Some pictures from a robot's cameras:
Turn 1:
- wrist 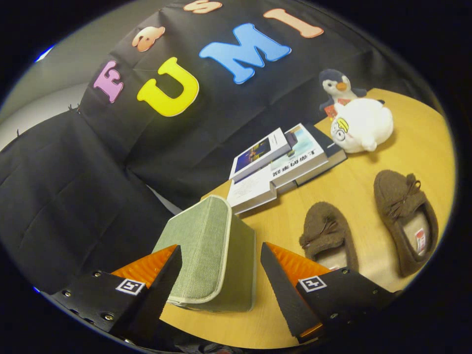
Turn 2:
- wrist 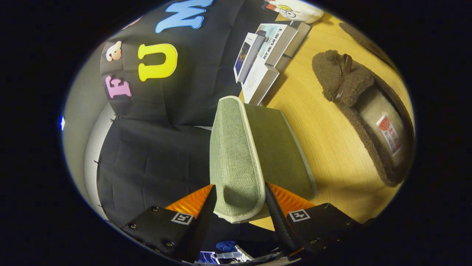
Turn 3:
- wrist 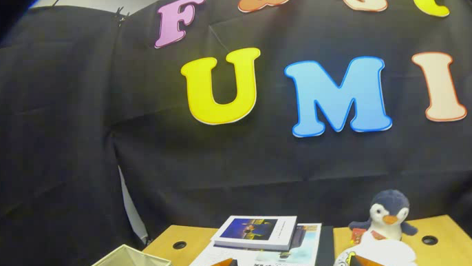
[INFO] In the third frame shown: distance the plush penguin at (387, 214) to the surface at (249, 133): 56.5 centimetres.
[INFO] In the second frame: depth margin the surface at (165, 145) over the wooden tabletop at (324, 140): 71.7 centimetres.
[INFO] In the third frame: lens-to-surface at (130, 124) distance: 106.9 centimetres.
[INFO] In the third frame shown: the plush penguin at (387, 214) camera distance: 39.5 centimetres.
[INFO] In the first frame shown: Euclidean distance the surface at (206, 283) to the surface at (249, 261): 14.1 centimetres.
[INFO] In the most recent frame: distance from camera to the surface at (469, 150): 47.8 centimetres.
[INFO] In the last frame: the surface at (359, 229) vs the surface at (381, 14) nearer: The surface at (359, 229).
